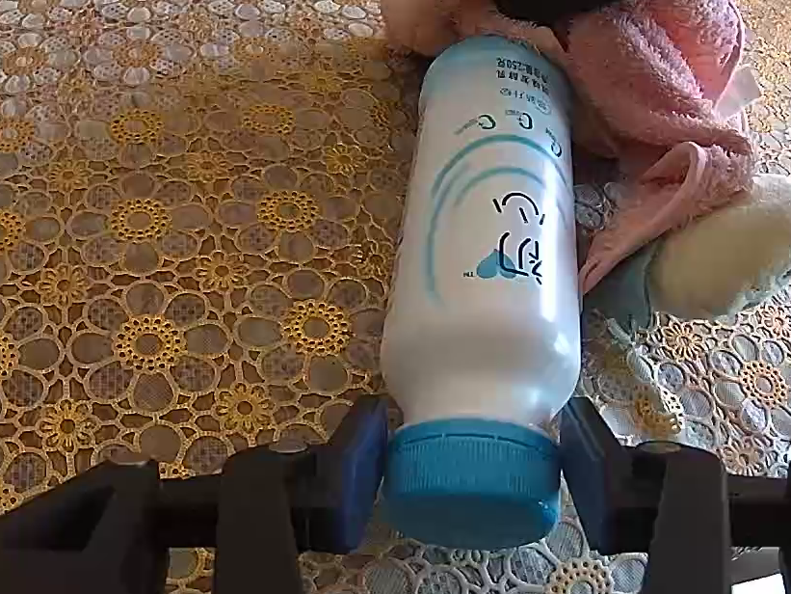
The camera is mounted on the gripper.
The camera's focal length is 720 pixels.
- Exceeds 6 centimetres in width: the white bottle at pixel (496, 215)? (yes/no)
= no
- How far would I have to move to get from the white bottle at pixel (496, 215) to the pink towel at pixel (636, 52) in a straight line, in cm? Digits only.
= 8.2
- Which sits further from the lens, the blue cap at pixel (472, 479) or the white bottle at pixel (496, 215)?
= white bottle
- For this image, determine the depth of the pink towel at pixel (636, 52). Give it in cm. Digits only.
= 20.9
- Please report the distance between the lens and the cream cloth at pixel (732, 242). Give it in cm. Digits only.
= 19.0
